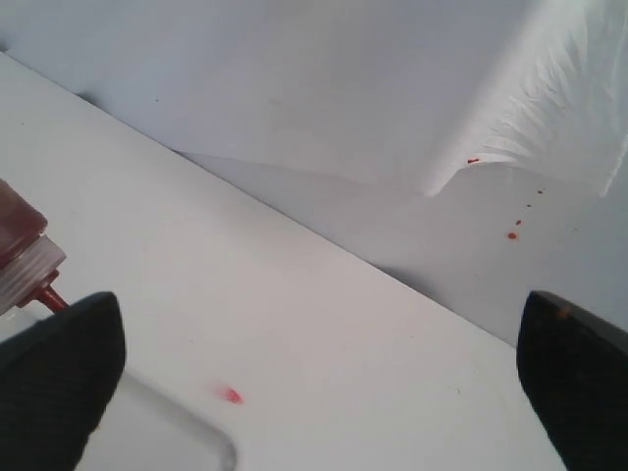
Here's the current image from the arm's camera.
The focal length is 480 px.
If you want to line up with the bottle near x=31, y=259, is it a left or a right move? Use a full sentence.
To bring the tool in line with the bottle near x=31, y=259, nudge it left.
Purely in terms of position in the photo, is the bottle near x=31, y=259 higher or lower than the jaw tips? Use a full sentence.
In the photo, the bottle near x=31, y=259 appears higher than the jaw tips.
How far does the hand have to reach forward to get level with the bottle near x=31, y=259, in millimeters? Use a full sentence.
Along where the gripper points, the separation between its tips and the bottle near x=31, y=259 is 155 millimeters.
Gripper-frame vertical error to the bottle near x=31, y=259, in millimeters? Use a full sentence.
For the arm to point straight at the bottle near x=31, y=259, its up/down shift in the gripper's frame is 47 millimeters down.
